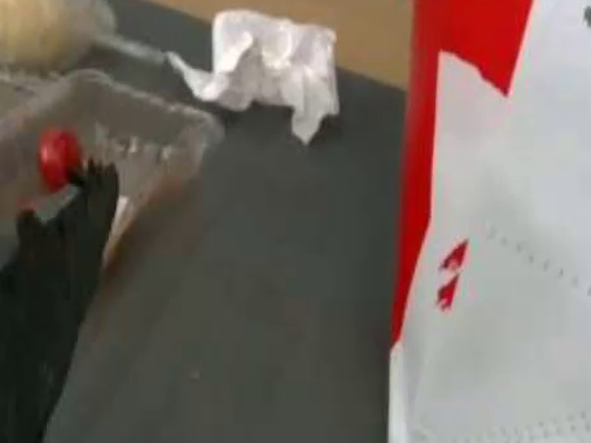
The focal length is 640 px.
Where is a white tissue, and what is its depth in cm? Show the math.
Location: (276, 61)
Opposite edges: (242, 109), (280, 19)
Span in the image = √((280 - 242)² + (109 - 19)²) = 98 px
Real span ≈ 6.7 cm
Depth = focal length × real span / span in the image = 640 × 6.7 / 98 = 43.8 cm
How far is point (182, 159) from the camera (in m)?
0.36
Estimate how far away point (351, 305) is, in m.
0.34
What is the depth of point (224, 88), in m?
0.42
